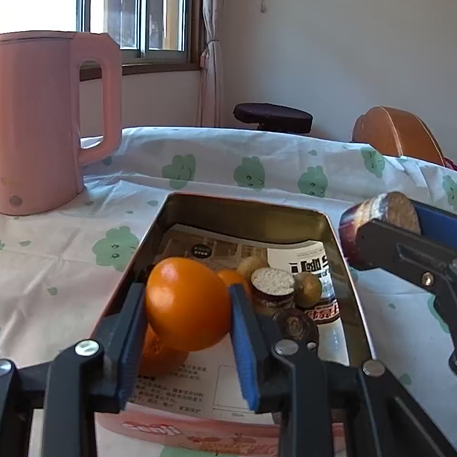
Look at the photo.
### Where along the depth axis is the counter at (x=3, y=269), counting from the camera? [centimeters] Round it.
22 centimeters, roughly.

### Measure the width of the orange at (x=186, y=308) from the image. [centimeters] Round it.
roughly 3 centimeters

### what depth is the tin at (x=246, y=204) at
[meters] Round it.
That's 0.26 meters.

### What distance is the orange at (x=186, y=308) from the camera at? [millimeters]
Close to 100 millimeters.

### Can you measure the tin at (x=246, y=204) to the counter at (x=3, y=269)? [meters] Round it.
They're about 0.23 meters apart.

